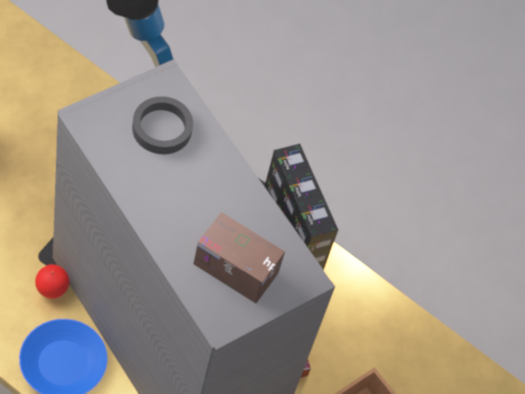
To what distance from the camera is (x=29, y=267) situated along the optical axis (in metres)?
2.938

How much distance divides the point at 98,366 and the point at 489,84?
184.5 centimetres

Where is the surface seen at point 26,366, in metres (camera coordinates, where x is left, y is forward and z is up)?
(0.439, 2.813, -0.315)

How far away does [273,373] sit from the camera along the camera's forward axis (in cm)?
261.8

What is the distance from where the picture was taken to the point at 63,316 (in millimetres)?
2894

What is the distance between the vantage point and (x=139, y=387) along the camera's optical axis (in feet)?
9.201

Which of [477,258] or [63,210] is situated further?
[477,258]

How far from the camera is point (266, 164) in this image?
4.043 meters

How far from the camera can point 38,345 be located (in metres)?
2.847

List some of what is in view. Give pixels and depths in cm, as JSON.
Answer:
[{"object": "plate", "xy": [63, 357], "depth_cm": 284.7}]

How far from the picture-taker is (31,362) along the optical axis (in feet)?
9.271

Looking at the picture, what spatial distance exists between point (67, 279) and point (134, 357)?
23.9cm

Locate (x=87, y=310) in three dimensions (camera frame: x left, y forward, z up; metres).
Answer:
(0.335, 2.896, -0.218)

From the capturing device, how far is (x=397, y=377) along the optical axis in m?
2.924

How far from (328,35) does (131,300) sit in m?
1.845

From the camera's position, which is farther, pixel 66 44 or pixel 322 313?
pixel 66 44

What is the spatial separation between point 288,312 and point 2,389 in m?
1.418

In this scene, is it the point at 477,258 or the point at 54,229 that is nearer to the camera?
the point at 54,229
